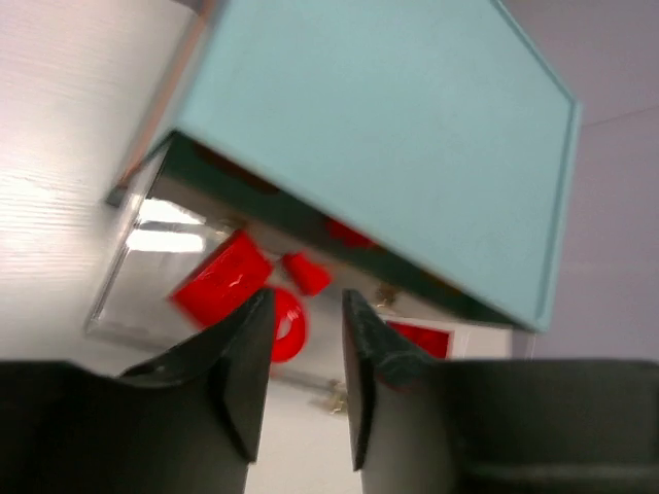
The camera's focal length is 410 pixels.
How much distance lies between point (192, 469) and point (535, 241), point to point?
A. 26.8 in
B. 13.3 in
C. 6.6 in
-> B
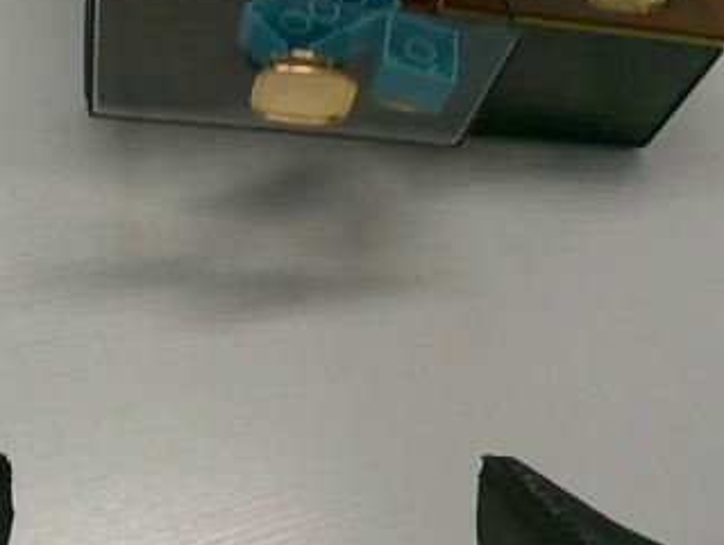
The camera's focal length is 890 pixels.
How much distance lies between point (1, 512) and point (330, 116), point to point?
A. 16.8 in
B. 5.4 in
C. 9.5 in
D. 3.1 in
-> C
